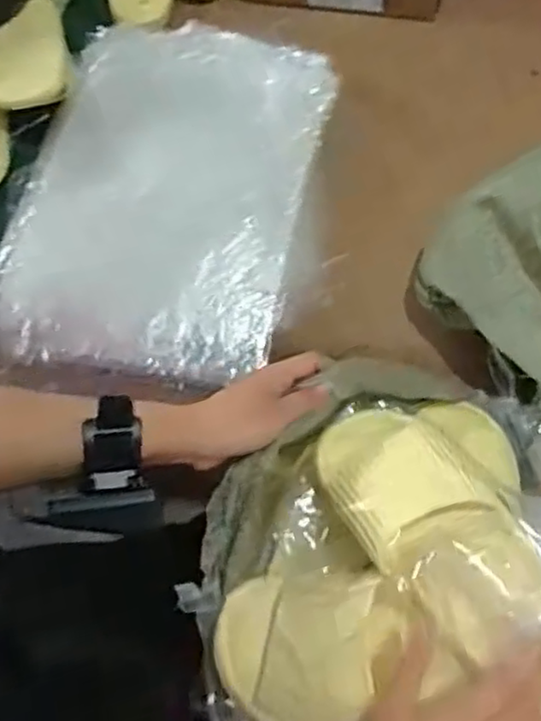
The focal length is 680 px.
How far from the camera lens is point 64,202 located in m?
0.831

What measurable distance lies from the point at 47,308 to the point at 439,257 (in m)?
0.427

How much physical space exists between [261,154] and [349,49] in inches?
9.11

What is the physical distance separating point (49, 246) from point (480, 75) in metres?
0.568

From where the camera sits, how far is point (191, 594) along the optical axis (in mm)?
583

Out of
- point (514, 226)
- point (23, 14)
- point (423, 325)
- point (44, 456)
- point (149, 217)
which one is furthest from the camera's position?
point (23, 14)

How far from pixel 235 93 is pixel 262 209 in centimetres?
15.2

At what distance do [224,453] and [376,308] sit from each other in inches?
22.14

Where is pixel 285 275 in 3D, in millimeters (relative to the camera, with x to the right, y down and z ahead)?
(22, -94, 736)

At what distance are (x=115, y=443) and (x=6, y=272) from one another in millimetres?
398

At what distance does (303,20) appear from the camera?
0.906 m

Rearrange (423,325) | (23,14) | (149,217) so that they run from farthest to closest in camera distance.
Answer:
(23,14) → (149,217) → (423,325)

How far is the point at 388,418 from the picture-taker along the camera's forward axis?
0.563m

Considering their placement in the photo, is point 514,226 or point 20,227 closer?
point 514,226

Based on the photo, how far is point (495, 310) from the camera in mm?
607

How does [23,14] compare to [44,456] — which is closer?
[44,456]

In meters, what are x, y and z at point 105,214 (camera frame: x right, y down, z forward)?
(-0.178, -0.169, 0.813)

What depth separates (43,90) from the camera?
856 millimetres

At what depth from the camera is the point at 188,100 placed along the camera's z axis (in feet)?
2.665

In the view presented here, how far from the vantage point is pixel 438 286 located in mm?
643

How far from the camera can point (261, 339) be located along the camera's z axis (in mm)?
734

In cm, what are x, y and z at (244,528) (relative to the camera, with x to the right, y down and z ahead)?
(-1.4, 13.0, 55.4)

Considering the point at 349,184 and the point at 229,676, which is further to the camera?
the point at 349,184
